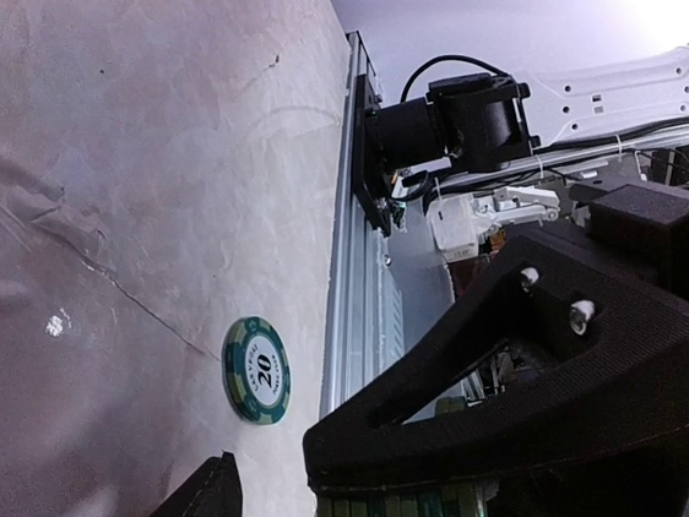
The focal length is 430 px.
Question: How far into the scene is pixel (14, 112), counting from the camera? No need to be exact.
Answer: 75 mm

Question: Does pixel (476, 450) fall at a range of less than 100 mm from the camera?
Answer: yes

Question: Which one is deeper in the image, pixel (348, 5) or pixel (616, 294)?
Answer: pixel (348, 5)

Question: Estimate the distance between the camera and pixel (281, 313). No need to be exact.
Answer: 184 mm

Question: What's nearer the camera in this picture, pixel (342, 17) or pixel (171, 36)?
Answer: pixel (171, 36)

